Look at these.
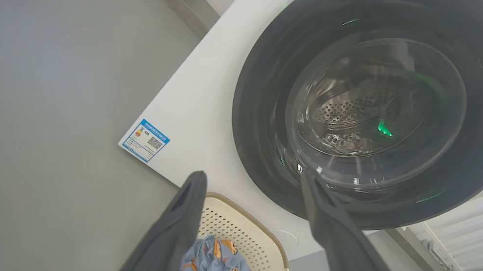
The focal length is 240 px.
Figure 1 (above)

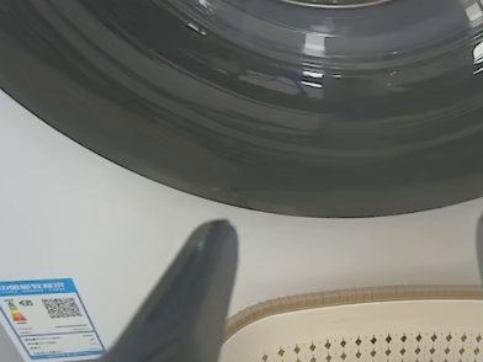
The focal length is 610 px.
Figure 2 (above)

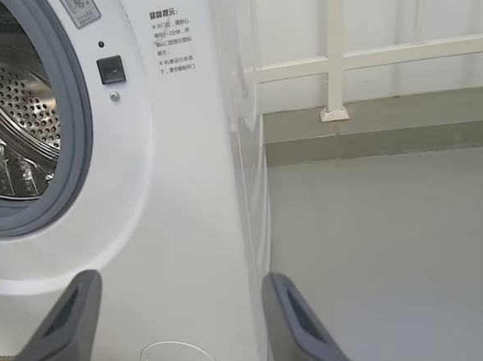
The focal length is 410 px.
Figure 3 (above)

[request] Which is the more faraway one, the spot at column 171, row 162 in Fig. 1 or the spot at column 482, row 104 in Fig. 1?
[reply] the spot at column 171, row 162 in Fig. 1
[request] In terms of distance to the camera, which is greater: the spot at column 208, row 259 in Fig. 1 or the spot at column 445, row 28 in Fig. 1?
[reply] the spot at column 208, row 259 in Fig. 1
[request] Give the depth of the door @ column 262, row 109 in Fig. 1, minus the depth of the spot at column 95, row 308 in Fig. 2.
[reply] -0.137 m
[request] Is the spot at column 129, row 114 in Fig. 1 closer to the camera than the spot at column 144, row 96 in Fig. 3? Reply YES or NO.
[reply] NO
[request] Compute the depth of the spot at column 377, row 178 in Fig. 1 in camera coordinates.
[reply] approx. 0.476 m
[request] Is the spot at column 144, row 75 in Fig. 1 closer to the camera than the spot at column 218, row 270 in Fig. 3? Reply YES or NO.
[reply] NO
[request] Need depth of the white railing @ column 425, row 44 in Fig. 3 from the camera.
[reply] approx. 1.092 m
